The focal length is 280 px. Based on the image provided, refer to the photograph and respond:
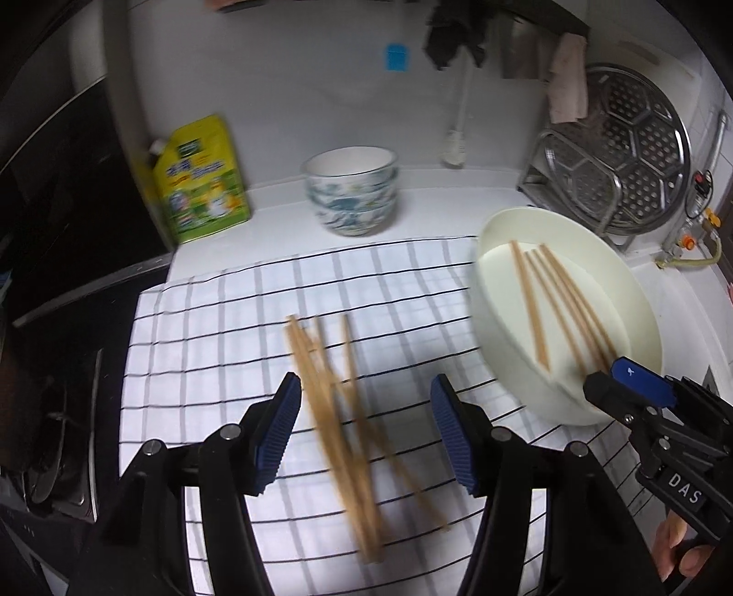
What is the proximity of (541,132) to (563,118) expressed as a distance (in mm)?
103

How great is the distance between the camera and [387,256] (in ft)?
1.117

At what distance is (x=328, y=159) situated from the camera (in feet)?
1.142

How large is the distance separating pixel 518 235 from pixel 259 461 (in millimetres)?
399

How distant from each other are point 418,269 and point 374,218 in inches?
3.33

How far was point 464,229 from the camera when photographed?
0.408m

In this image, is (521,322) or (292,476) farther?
(521,322)

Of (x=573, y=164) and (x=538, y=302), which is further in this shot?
(x=573, y=164)

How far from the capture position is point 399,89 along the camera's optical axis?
0.323m

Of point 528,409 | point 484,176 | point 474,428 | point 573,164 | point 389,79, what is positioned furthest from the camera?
point 484,176

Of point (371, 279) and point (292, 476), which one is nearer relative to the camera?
point (292, 476)

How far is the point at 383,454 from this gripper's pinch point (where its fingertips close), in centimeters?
12.7

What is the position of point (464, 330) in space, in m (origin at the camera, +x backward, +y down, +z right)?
(-0.296, 0.025, 0.109)

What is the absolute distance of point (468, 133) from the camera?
0.402m

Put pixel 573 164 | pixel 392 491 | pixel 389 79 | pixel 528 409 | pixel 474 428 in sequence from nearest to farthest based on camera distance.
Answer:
1. pixel 474 428
2. pixel 392 491
3. pixel 528 409
4. pixel 389 79
5. pixel 573 164

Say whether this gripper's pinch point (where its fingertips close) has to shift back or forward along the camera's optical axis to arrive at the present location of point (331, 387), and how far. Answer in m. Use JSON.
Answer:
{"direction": "forward", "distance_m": 0.121}

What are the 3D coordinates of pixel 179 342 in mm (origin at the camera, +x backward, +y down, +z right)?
(-266, 40, -211)

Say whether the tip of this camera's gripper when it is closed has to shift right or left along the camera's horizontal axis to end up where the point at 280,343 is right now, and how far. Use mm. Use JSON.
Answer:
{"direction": "left", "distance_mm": 87}

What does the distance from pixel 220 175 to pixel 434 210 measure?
1.113ft

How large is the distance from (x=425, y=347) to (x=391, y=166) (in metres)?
0.210

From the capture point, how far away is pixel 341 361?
26.9 cm

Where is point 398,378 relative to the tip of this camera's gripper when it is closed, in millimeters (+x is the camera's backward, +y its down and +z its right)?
(-131, 33, 31)

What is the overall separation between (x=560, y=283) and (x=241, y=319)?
406 mm

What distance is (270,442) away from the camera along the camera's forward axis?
76mm

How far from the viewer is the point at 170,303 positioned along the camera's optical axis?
0.287 meters

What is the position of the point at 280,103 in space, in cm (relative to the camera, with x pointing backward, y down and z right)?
(-30.2, -28.3, -11.9)

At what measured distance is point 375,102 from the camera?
335mm
